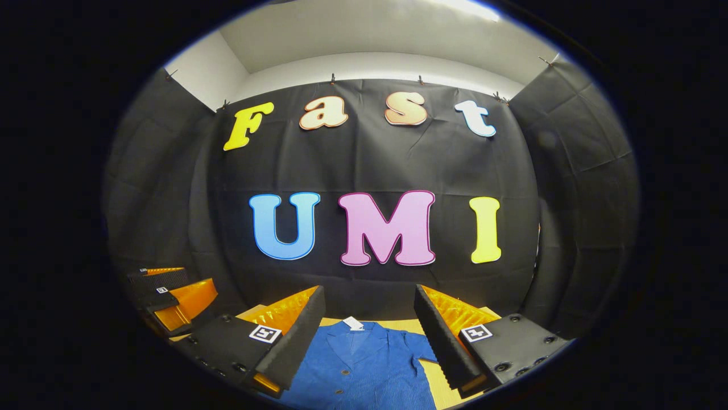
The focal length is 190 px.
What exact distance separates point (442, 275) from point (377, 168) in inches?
20.91

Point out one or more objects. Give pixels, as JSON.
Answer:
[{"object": "garment", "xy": [364, 364]}]

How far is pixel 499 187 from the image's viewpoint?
60.7 cm

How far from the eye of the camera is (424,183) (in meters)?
0.64

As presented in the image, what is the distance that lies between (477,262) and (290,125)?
3.471 feet

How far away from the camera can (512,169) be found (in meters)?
0.60

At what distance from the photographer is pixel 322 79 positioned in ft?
2.32

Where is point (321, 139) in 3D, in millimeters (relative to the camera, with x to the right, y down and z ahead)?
(-180, -326, 681)

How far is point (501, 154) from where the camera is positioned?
603 millimetres

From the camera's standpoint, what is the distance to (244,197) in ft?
2.37

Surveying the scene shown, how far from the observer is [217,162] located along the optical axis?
66.0cm

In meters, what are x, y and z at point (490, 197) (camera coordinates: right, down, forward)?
(0.507, -0.056, 0.612)

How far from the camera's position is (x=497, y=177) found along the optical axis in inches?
23.95

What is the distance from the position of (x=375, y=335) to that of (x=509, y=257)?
2.213ft

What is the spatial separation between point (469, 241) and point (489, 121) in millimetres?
634
